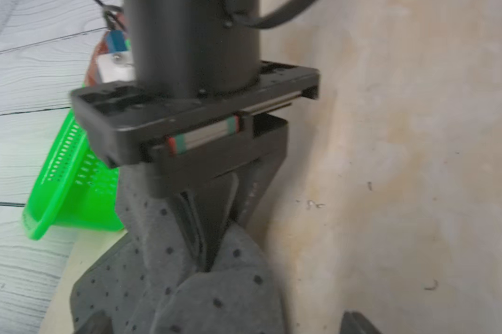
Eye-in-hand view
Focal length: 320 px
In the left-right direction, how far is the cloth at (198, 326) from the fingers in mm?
Should be 6 millimetres to the left.

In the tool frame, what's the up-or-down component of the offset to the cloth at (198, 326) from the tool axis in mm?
34 millimetres down in the tool frame.

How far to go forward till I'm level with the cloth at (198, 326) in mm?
Around 19 millimetres forward.

